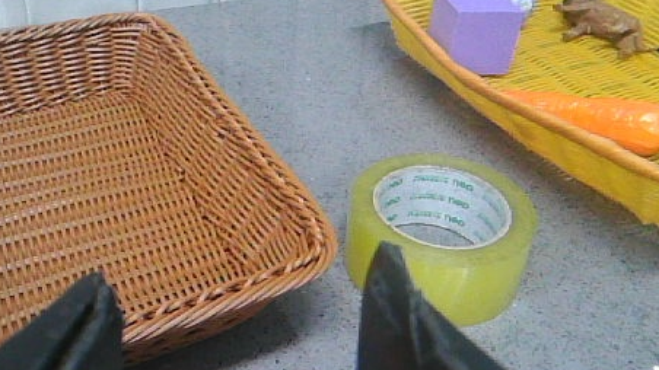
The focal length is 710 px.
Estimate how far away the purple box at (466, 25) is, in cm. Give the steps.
Physical size ≈ 7.6 cm
Edge pixels: (431, 16), (517, 40)
Size in pixels = √((517 − 431)² + (40 − 16)²) = 89 px
Distance from the camera = focal length × physical size ÷ size in pixels = 710 × 7.6 ÷ 89 = 60.6 cm
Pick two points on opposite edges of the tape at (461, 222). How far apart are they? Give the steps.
Physical size ≈ 10.3 cm
Edge pixels: (351, 205), (525, 263)
Size in pixels = √((525 − 351)² + (263 − 205)²) = 183 px
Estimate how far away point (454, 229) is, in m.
0.486
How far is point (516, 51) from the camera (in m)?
0.692
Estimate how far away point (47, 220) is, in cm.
47.5
